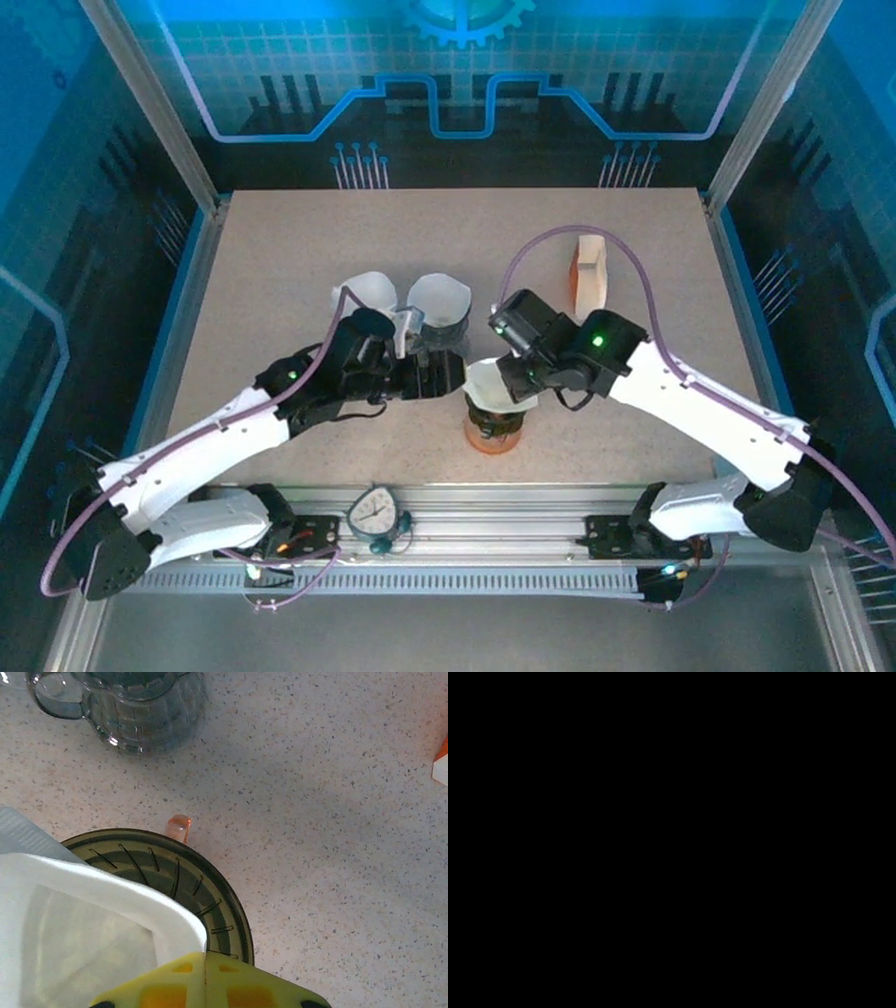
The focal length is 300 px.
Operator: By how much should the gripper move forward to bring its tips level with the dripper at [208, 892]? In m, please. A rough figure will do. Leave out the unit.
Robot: 0.04
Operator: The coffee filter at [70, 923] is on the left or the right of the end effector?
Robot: left
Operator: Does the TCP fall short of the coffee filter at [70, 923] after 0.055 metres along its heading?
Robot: No
